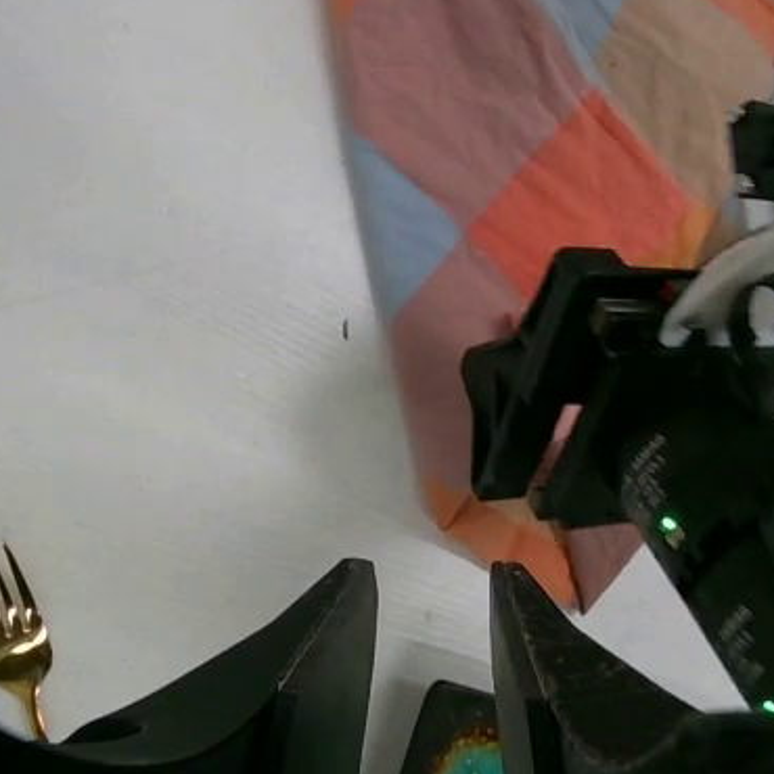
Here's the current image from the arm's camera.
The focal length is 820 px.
**Question:** Where, left or right, would the cloth seen at [534, 114] be in a top-bottom flipped copy of the picture?
**Answer:** right

**Question:** If the cloth seen at [534, 114] were nudged away from the picture's centre line, which way would it travel, left or right?
**Answer:** right

